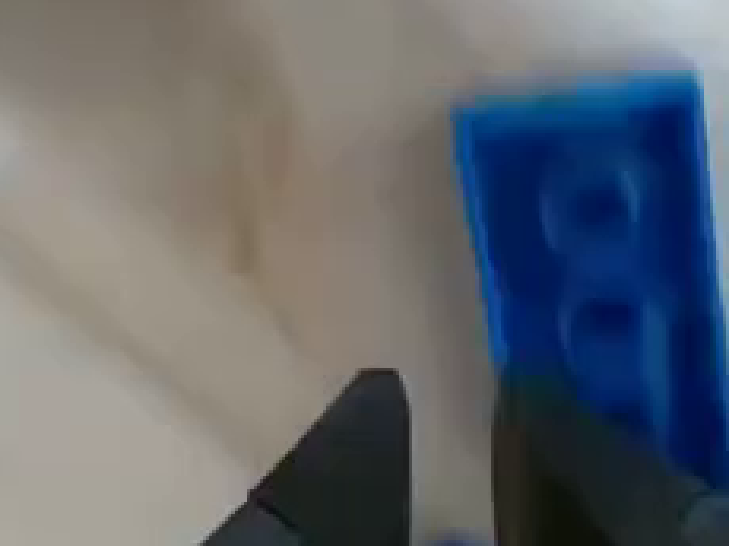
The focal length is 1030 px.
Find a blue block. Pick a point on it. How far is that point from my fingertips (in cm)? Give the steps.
Where the fingertips would meet: at (436, 417), depth ~ 10.9 cm
Blue block: at (581, 157), depth ~ 13.6 cm
Forward = object depth - fingertip depth = 13.6 - 10.9 = 2.7 cm
Right of the fingertips ~ 2.2 cm
Down from the fingertips ~ -3.0 cm
Total distance = sqrt(forward**2 + right**2 + down**2) = sqrt(2.7**2 + 2.2**2 + (-3.0)**2) = 4.6 cm
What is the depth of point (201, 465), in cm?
17.8
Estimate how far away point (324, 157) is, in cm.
16.1
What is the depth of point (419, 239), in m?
0.164
